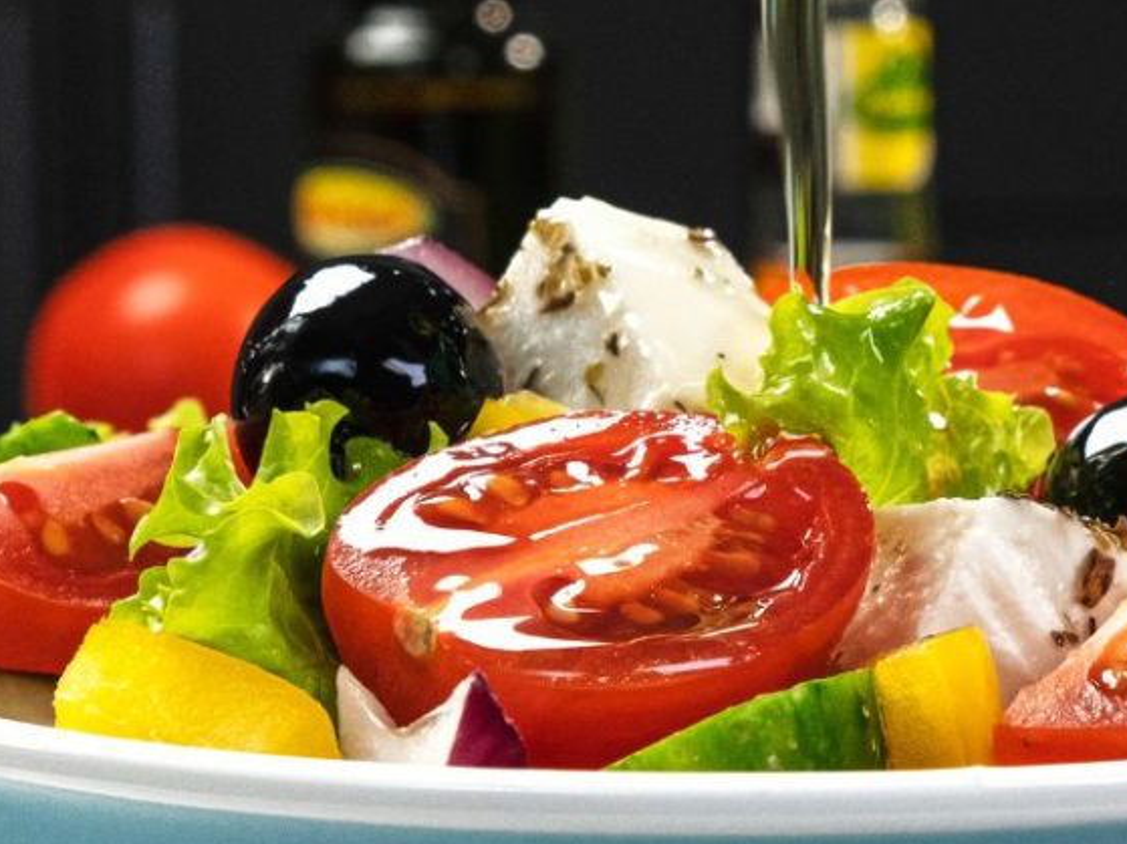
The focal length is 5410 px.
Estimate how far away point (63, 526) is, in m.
0.496
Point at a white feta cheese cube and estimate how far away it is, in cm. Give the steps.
Location: (621, 311)
Opposite edges: (494, 297), (767, 329)
Apparent size = sqrt((767 - 494)^2 + (329 - 297)^2) = 275 px
True size: about 2.6 cm
Distance = focal length * true size / apparent size = 5410 * 2.6 / 275 = 51.1 cm
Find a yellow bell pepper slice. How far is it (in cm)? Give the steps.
Location: (184, 695)
Opposite edges: (61, 671), (337, 738)
Apparent size = sqrt((337 - 61)^2 + (738 - 671)^2) = 284 px
True size: about 2.4 cm
Distance = focal length * true size / apparent size = 5410 * 2.4 / 284 = 45.7 cm
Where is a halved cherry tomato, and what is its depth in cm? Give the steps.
Location: (597, 577)
Opposite edges: (325, 601), (869, 548)
Apparent size = sqrt((869 - 325)^2 + (601 - 548)^2) = 547 px
True size: about 4.6 cm
Distance = focal length * true size / apparent size = 5410 * 4.6 / 547 = 45.5 cm
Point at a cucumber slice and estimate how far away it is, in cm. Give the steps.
Location: (779, 732)
Opposite edges: (611, 764), (875, 716)
Apparent size = sqrt((875 - 611)^2 + (764 - 716)^2) = 268 px
True size: about 2.2 cm
Distance = focal length * true size / apparent size = 5410 * 2.2 / 268 = 44.4 cm
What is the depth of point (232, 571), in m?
0.462
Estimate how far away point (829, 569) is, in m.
0.457
